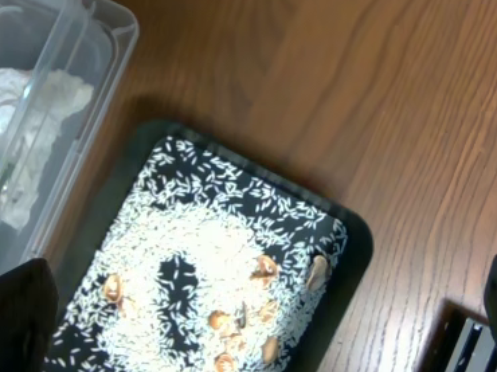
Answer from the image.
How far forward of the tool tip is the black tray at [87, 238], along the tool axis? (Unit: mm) Roughly 196 mm.
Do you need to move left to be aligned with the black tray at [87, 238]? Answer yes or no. yes
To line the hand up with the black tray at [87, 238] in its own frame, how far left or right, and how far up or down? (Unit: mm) Left by 134 mm, down by 137 mm.
